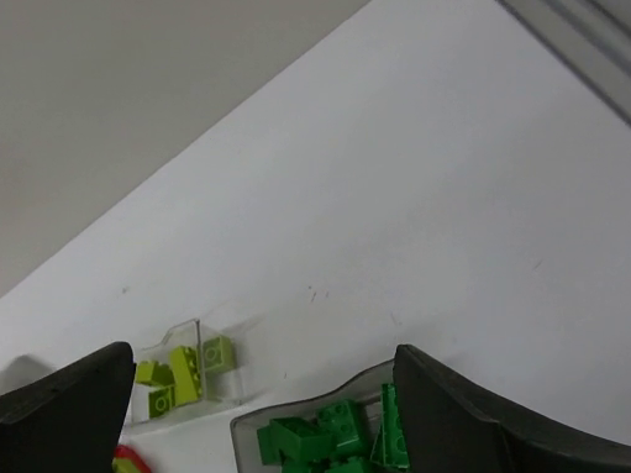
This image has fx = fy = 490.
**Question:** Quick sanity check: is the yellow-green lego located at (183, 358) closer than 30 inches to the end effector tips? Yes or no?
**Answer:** yes

